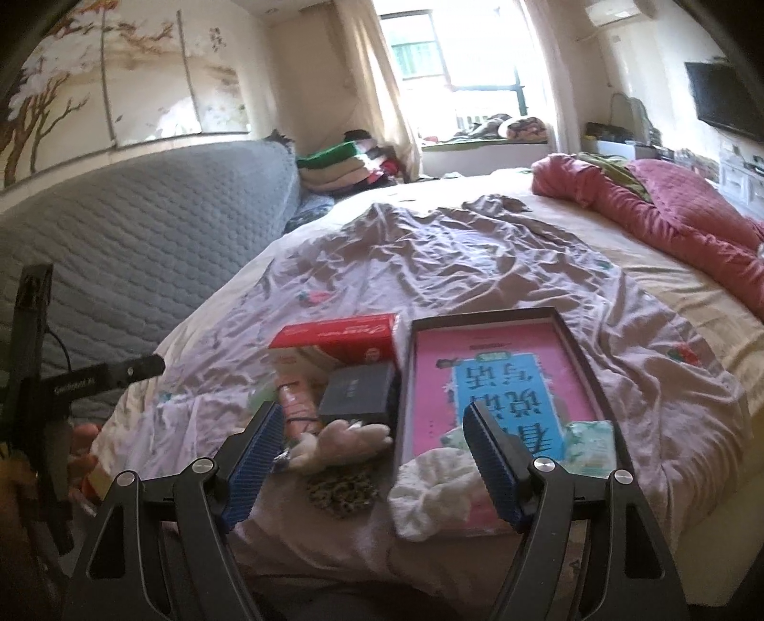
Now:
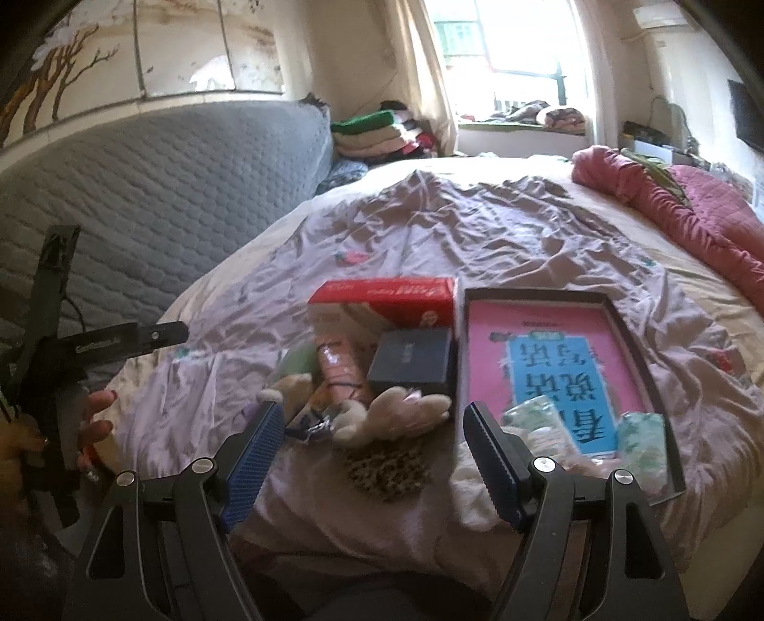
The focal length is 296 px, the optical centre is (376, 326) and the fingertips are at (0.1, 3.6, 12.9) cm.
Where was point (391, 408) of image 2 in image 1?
[335, 439]
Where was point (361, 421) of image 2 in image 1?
[312, 451]
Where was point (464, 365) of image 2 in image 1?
[410, 393]
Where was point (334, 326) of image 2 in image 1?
[292, 367]
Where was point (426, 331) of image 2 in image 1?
[370, 366]
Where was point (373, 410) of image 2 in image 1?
[320, 441]
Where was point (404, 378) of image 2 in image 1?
[349, 410]
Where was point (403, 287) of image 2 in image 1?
[349, 328]
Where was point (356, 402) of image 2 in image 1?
[309, 435]
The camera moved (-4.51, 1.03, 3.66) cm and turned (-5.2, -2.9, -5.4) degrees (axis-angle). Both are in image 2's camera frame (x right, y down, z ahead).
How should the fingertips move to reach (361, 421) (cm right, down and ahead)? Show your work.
In image 1: (312, 451)
Lens distortion: too large to triangulate
Depth by eye ≈ 23.6 cm
Right of the camera ≈ -1.2 cm
Down from the camera ≈ 7.9 cm
From the fingertips = (right, down, depth) - fingertips = (-1.2, 7.9, 23.6) - (0.1, 3.6, 12.9) = (-1.3, 4.3, 10.7) cm
Between the fingers? no
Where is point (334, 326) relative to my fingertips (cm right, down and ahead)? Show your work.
In image 1: (292, 367)
Lens distortion: too large to triangulate
Depth by eye ≈ 35.2 cm
Right of the camera = (x - centre x) · depth / focal length = (334 - 376) · 35.2 / 296 = -5.0 cm
Down from the camera = (y - centre y) · depth / focal length = (326 - 326) · 35.2 / 296 = 0.0 cm
From the fingertips = (right, down, depth) - fingertips = (-5.0, 0.0, 35.2) - (0.1, 3.6, 12.9) = (-5.1, -3.6, 22.3) cm
Between the fingers? no
